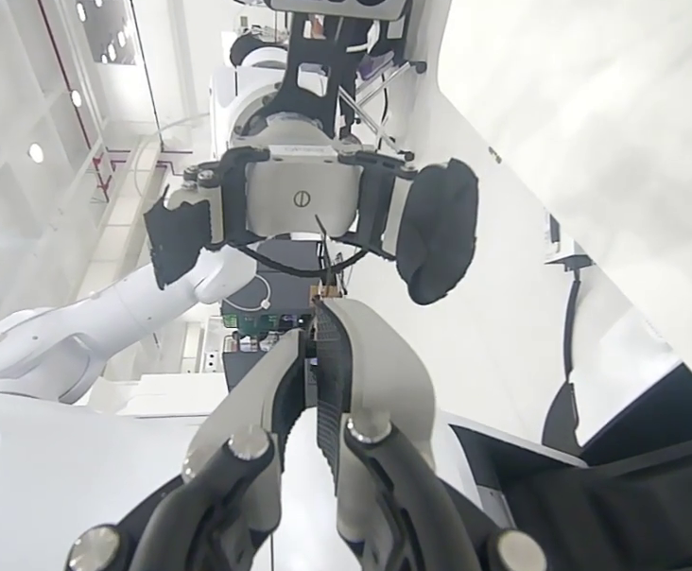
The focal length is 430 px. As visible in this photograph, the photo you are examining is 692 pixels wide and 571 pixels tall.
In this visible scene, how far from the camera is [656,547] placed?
574mm

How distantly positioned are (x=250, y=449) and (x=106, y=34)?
7957 mm

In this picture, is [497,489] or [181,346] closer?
[497,489]

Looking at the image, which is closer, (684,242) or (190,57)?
(684,242)

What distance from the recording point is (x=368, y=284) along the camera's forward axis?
375.0 centimetres

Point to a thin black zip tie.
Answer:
(325, 260)

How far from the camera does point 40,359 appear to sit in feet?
1.58

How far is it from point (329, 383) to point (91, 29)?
26.293 feet

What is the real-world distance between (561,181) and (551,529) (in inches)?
20.93

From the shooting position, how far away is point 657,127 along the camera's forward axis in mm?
305

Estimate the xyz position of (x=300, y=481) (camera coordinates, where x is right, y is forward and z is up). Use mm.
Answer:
(-45, 386, -190)

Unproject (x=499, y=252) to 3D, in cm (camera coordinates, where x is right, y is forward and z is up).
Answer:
(60.6, 176.8, 11.7)

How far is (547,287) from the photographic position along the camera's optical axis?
147.6 cm

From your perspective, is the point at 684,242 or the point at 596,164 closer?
the point at 684,242

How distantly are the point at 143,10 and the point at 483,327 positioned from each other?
665.3cm

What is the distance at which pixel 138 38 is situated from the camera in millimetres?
6199

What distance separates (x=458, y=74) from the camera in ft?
1.92

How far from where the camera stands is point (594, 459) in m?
0.73
